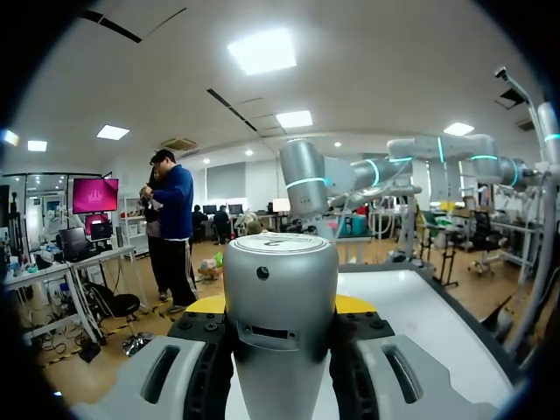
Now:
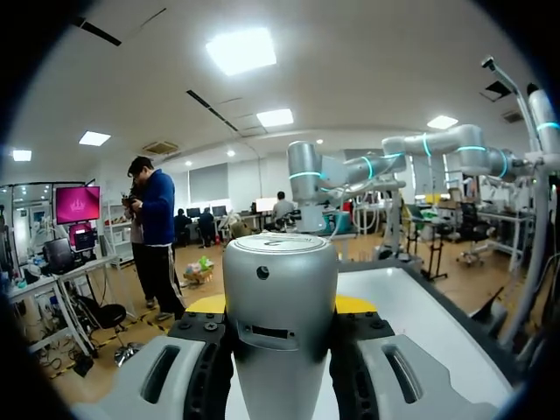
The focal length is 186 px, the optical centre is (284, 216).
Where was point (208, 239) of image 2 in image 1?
[223, 236]
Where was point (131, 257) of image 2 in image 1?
[146, 250]
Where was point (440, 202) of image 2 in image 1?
[455, 210]
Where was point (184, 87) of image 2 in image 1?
[204, 85]
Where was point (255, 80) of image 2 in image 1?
[275, 82]
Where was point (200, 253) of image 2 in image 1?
[216, 249]
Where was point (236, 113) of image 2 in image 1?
[256, 113]
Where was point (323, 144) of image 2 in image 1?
[340, 147]
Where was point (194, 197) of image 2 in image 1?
[211, 194]
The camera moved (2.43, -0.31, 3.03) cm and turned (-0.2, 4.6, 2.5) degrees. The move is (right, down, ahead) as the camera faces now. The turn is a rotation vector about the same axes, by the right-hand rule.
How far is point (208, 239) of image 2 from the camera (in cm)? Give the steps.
Match in image 1: (223, 236)
Lens distortion: small
Without the rotation = (223, 236) rotated by (0.2, -4.6, -2.5) degrees = (207, 239)
Disparity in x = 207 - 208 = -1 px, too small to triangulate
Depth ≈ 498.6 cm
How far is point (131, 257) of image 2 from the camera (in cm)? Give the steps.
Match in image 1: (146, 250)
Lens distortion: too large to triangulate
Depth ≈ 328.9 cm
